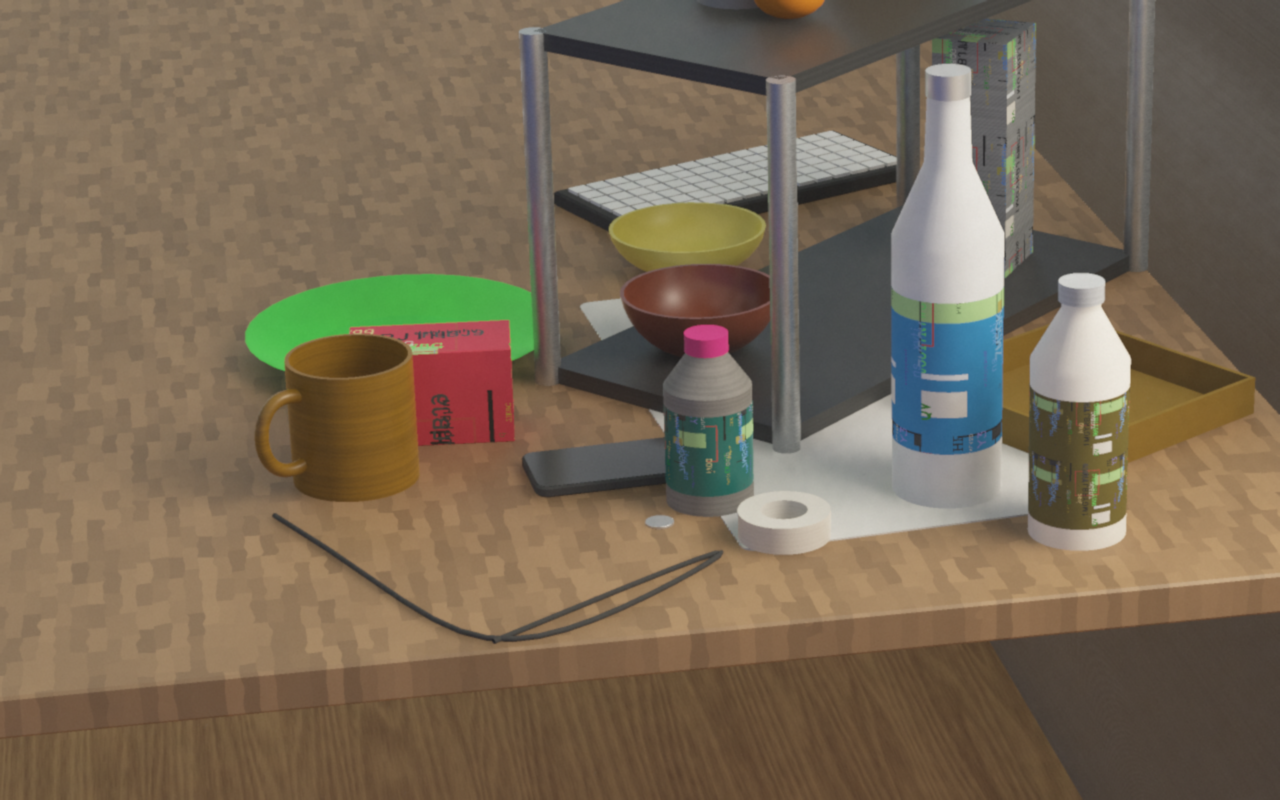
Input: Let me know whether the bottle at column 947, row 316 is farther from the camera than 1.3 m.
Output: yes
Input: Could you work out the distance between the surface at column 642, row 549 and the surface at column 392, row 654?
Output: approx 0.22 m
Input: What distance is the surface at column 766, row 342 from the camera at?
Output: I'd estimate 2.51 m.
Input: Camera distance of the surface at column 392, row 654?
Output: The camera is 2.06 m from the surface at column 392, row 654.
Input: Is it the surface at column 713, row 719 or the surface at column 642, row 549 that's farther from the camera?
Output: My answer is the surface at column 713, row 719.
